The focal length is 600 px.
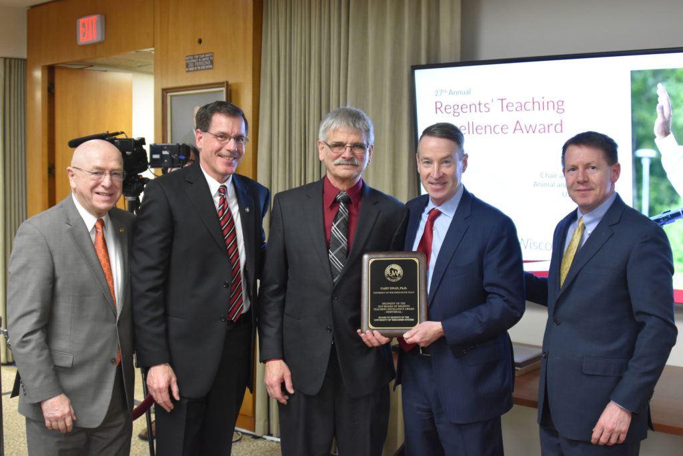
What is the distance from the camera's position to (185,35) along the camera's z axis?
4.14 metres

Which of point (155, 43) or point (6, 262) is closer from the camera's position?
point (155, 43)

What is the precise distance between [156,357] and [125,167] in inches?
39.9

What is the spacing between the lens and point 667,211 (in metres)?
2.80

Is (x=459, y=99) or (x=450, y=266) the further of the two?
(x=459, y=99)

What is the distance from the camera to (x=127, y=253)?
2236 millimetres

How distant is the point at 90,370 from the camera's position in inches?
82.1

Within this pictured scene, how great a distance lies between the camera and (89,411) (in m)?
2.09

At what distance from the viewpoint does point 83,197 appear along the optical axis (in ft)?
7.01

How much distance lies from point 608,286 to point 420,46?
6.54 feet

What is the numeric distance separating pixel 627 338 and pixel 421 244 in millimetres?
734

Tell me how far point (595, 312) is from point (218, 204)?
4.56ft

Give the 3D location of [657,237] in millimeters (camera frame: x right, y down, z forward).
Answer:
(958, 28, 1812)

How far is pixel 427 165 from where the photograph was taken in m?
2.13

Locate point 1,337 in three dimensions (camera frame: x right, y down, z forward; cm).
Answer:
(-320, 103, 561)

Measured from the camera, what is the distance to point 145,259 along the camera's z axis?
2160mm

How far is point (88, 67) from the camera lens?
17.7 feet

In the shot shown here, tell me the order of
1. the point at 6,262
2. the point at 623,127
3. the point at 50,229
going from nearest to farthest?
1. the point at 50,229
2. the point at 623,127
3. the point at 6,262

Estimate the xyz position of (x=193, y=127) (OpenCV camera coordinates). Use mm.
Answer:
(-1023, -694, 4113)

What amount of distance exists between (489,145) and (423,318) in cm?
144

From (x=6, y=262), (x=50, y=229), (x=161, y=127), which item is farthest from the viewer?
(x=6, y=262)

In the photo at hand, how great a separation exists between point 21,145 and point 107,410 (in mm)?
4274
